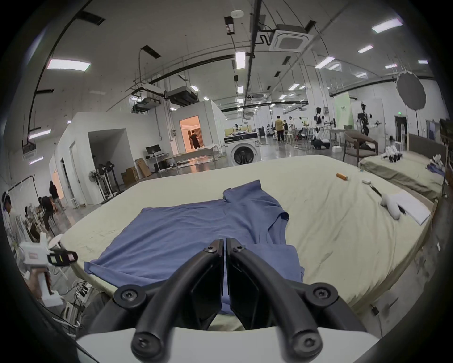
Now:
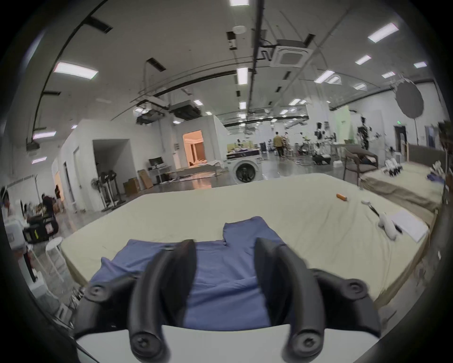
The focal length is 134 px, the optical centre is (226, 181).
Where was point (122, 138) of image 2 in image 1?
[118, 128]
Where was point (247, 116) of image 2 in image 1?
[245, 101]
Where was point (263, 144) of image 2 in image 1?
[261, 129]
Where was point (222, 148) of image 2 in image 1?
[220, 133]
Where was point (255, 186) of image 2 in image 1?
[254, 165]
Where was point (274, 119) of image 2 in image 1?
[272, 104]
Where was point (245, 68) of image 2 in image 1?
[243, 52]
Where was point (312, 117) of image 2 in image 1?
[312, 103]
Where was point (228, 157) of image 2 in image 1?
[225, 140]
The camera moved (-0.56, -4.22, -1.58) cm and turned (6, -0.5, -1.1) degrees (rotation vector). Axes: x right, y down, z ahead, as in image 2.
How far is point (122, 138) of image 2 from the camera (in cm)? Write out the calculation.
In image 1: (118, 128)
Lens distortion: too large to triangulate
Depth ≈ 423.5 cm
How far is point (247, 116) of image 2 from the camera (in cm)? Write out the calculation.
In image 1: (245, 101)
Lens distortion: too large to triangulate
Depth ≈ 818.9 cm
